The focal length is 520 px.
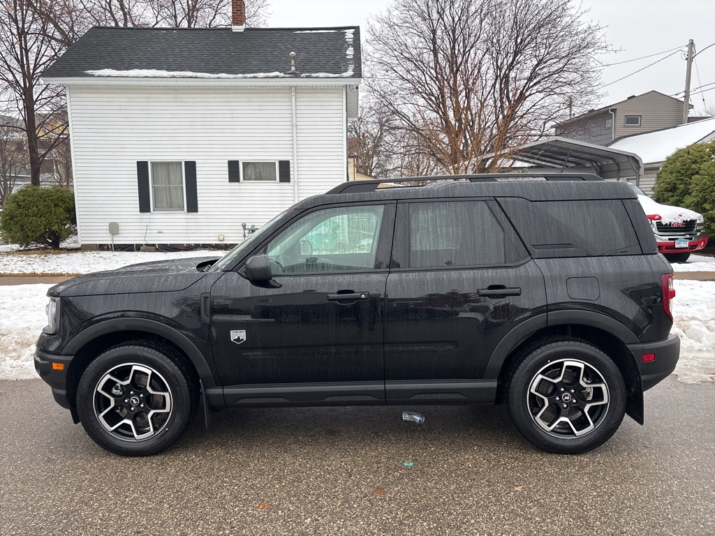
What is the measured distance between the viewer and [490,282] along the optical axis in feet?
11.4

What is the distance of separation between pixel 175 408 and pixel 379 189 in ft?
6.90

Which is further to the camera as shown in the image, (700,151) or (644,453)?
(700,151)

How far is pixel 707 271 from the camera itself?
10.8 m

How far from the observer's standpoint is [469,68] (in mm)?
27453

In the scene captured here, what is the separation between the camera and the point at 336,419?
4250mm

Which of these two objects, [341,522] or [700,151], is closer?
[341,522]

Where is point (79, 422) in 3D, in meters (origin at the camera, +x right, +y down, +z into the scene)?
(-2.14, 1.19, 3.96)

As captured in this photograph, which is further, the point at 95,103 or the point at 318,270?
the point at 95,103

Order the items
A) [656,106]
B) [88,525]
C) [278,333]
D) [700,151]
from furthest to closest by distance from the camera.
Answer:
1. [656,106]
2. [700,151]
3. [278,333]
4. [88,525]

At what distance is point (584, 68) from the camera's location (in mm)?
28250

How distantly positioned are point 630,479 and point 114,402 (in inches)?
135

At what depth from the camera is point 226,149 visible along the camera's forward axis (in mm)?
14828

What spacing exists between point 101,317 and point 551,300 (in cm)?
304

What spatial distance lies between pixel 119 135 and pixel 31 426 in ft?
40.7

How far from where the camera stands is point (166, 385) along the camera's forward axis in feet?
11.7

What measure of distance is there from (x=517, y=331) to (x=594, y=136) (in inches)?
1468

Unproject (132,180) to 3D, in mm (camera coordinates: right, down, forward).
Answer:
(-6486, -2524, 14836)

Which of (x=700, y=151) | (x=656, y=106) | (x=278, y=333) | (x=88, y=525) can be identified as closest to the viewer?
(x=88, y=525)

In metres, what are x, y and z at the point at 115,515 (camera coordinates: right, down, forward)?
(-1.36, 1.39, 2.89)

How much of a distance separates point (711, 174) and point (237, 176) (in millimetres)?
12655

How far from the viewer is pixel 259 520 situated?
9.26 feet

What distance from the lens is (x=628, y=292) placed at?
11.3ft
